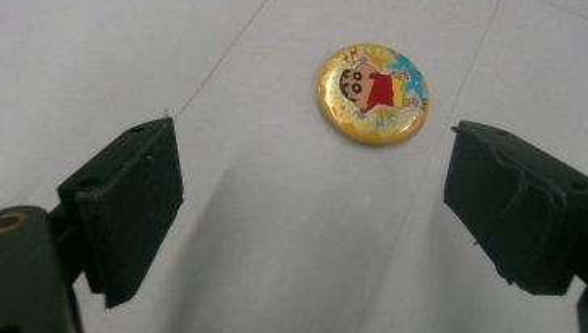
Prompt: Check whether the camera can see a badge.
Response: Yes

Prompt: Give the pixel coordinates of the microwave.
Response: I'd need a view that shows the microwave, and this one doesn't.

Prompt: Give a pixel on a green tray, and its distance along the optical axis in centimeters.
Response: I'd need a view that shows the green tray, and this one doesn't.

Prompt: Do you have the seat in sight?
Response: No

